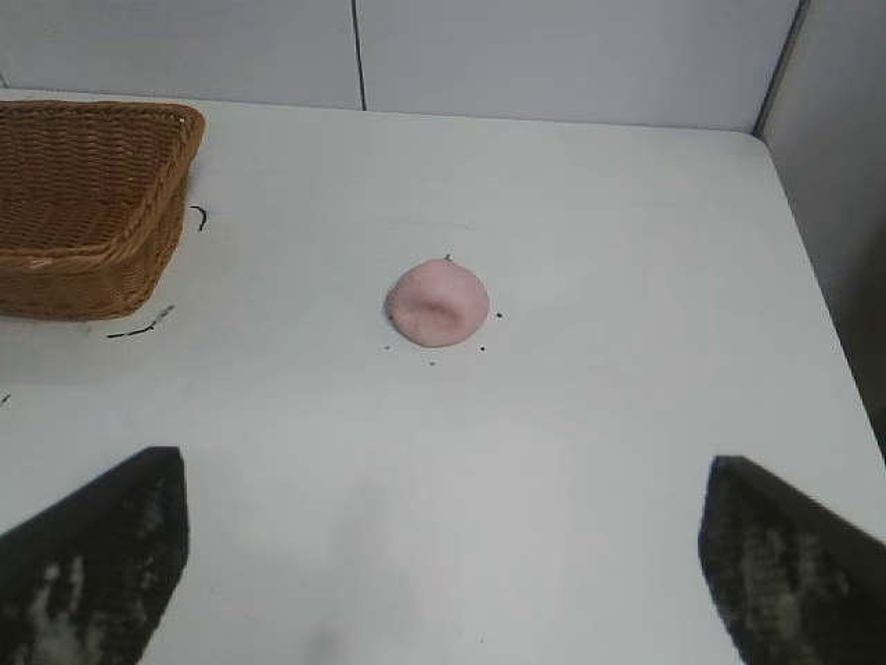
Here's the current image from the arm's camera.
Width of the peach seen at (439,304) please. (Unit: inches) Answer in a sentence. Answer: The real width of the peach seen at (439,304) is roughly 2.5 in.
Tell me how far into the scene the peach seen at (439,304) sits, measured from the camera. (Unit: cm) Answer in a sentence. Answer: In this image, the depth of the peach seen at (439,304) is roughly 46.5 cm.
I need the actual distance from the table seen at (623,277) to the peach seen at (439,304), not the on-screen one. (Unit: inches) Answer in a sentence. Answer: A straight line from the table seen at (623,277) to the peach seen at (439,304) would be 6.1 in long.
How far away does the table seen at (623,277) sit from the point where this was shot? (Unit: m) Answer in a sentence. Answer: In this image, the depth of the table seen at (623,277) is roughly 0.534 m.
